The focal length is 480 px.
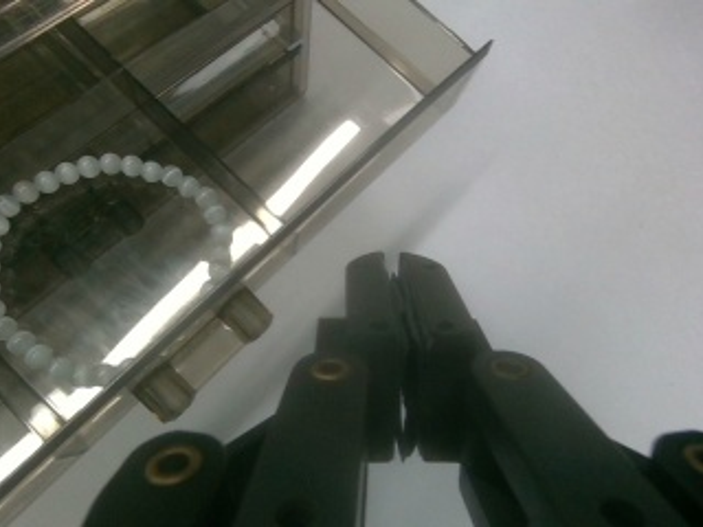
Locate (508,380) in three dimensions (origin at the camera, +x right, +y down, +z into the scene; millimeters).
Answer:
(23, 17, 69)

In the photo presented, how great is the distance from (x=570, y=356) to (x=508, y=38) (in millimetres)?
176

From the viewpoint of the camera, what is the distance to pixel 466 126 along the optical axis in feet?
0.796

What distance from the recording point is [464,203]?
228mm

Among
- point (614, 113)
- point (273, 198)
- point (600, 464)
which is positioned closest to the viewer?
point (600, 464)

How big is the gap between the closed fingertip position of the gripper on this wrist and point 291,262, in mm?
99

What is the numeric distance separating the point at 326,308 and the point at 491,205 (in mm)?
95

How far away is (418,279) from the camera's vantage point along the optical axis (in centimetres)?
9.9

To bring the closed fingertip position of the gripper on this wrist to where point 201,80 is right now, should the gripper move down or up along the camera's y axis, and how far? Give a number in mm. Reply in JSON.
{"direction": "up", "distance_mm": 73}

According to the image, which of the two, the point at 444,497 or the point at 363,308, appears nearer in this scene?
the point at 363,308

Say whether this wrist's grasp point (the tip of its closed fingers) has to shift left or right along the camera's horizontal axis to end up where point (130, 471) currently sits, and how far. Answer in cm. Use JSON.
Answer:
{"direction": "left", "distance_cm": 3.4}

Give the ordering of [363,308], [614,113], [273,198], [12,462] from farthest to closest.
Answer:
[614,113], [273,198], [12,462], [363,308]

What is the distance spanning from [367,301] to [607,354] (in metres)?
0.169

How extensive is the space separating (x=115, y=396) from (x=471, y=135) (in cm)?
20.2

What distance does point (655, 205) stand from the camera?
0.244m

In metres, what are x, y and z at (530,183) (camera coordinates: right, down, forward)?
(0.089, -0.040, 0.238)

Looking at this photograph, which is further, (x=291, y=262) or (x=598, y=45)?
(x=598, y=45)

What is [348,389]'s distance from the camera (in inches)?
2.68

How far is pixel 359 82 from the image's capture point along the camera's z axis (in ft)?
0.794

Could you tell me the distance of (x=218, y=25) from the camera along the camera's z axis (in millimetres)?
155

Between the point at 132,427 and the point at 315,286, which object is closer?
the point at 132,427

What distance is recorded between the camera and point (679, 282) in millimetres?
232

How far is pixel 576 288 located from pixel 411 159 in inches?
3.87

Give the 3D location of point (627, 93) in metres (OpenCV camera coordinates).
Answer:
(0.153, -0.095, 0.266)

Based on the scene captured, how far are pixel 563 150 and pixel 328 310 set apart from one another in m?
0.150

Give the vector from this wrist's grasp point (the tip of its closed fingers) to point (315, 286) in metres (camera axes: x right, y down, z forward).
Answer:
(-0.023, 0.002, 0.091)

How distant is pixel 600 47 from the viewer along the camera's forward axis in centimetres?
27.4
